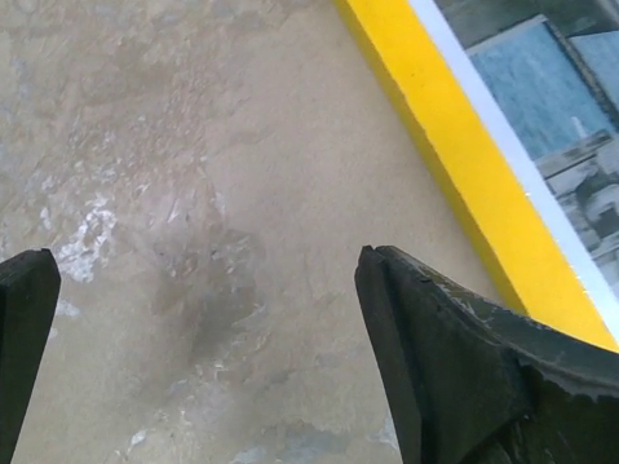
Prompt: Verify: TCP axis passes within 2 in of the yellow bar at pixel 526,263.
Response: no

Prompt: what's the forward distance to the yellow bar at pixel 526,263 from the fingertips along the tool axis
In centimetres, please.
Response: 2.0

